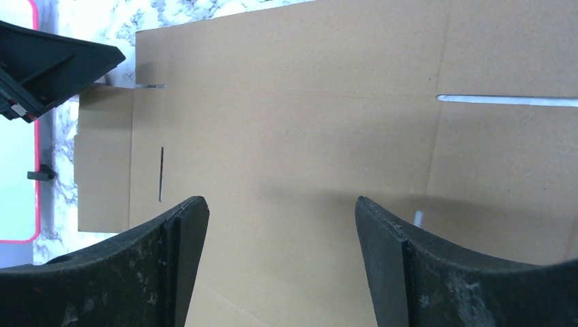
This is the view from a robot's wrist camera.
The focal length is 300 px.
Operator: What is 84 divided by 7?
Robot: 84 divided by 7 is 12.
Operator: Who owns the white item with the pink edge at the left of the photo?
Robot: The photo can't show who owns it, so I can't tell.
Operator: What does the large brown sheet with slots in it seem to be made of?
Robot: Cardboard
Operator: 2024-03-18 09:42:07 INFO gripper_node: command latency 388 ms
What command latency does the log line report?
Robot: The log line reports a command latency of 388 ms.
Operator: Looking at this photo, what's the depth of the thin slit at pixel (161, 174)? No need to be exact. Spell it out.
Robot: Thirty-two centimetres.
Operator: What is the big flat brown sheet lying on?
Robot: A marble-patterned surface
